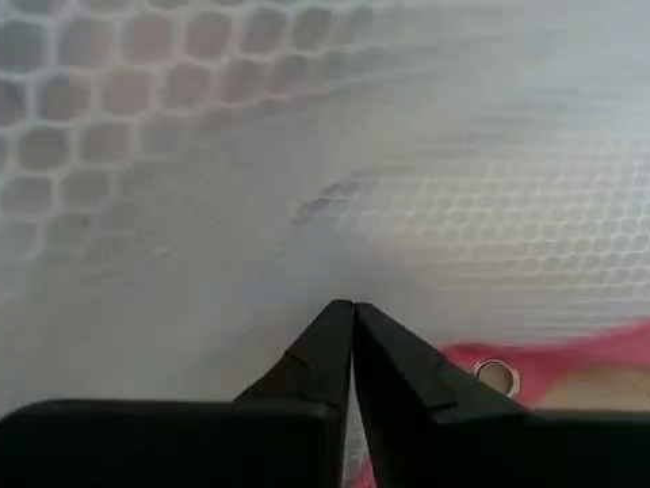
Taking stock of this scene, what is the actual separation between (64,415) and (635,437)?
4.5cm

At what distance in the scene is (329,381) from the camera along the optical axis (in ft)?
0.212

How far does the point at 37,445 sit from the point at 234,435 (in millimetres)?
16

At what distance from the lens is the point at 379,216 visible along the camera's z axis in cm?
13.1

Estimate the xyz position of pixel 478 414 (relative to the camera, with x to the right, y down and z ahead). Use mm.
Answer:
(20, 22, 57)

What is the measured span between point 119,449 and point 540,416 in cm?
3.4

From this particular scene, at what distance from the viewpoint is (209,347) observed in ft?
0.426

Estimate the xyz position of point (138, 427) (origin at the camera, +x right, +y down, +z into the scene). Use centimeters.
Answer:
(-1.5, 1.4, 3.3)

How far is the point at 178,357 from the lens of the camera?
128mm

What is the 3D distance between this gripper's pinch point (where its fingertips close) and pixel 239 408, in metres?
0.076

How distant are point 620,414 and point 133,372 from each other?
12.2cm

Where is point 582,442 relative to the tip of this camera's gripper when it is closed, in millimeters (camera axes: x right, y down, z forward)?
(14, -4, -74)

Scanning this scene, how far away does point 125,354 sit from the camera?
0.125 meters

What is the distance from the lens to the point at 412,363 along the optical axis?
0.233 ft

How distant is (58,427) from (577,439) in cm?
4.1

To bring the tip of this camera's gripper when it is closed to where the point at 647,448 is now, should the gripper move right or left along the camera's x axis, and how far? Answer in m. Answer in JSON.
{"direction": "right", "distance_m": 0.020}

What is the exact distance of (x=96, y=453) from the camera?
34 millimetres

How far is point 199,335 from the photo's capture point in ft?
0.425

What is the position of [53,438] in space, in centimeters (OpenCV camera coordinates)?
(-2.1, 1.5, 3.3)

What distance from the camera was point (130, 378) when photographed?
0.124 meters
